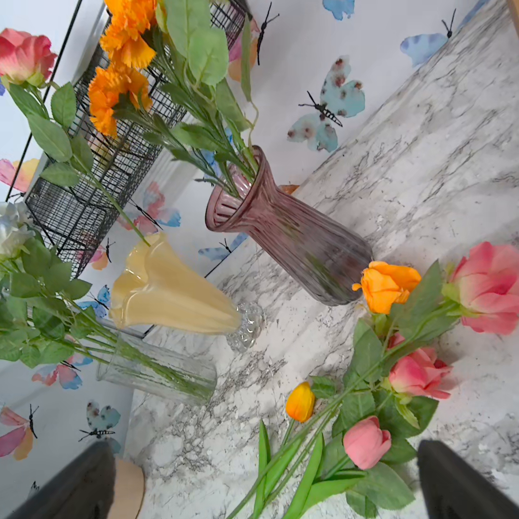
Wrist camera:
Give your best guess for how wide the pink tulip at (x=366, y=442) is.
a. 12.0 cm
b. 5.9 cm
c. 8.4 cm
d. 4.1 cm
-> d
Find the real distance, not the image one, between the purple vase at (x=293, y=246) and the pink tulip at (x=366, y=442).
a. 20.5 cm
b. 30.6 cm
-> a
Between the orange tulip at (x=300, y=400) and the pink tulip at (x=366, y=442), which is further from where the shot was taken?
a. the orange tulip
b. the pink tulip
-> a
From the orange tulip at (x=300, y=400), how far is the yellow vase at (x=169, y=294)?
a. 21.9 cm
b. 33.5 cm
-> a
